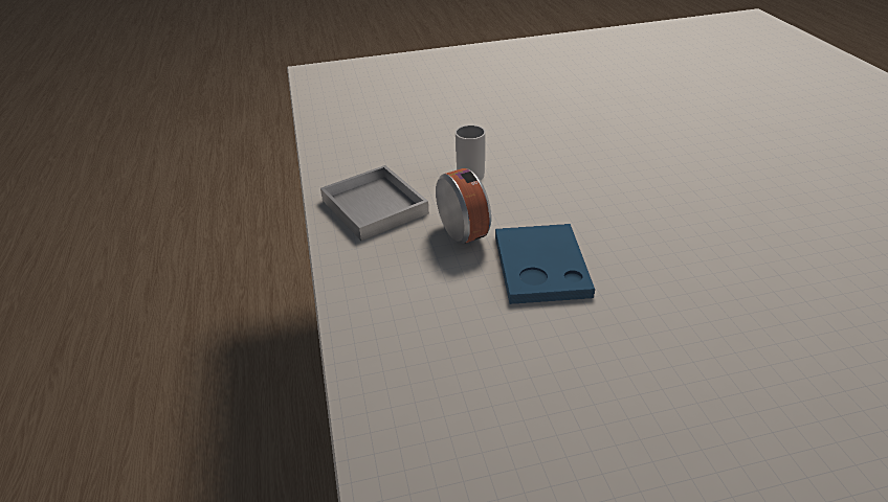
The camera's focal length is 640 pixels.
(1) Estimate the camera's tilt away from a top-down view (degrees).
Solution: 52°
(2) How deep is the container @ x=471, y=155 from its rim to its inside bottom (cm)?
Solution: 6 cm
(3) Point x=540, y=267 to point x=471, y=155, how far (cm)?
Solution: 21 cm
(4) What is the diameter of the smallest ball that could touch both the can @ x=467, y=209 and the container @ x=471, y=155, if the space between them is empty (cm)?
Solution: 8 cm
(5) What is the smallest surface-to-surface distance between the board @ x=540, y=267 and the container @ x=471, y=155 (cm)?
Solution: 13 cm
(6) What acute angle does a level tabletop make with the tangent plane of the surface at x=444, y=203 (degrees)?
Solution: 90°
